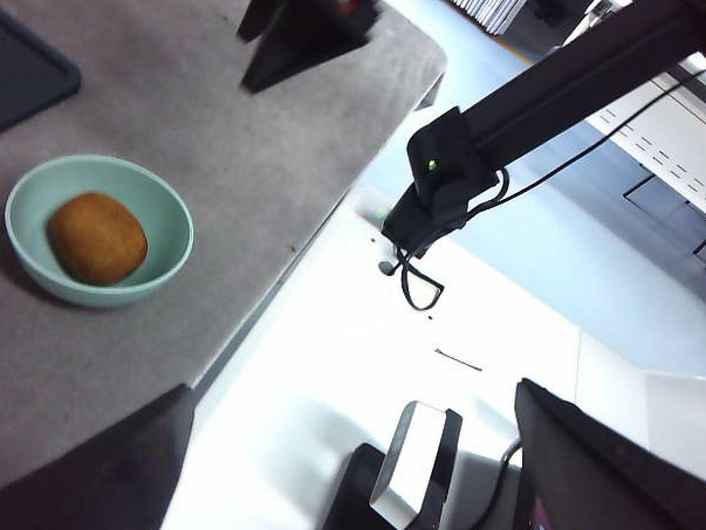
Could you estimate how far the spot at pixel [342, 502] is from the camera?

Approximately 38.8 cm.

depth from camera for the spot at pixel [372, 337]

Approximately 49.9 cm.

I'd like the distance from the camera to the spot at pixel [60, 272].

Approximately 39.6 cm.

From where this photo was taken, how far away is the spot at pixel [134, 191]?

Approximately 43.6 cm.

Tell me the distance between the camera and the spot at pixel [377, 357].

Approximately 48.9 cm.

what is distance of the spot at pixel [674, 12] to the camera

Approximately 41.3 cm.

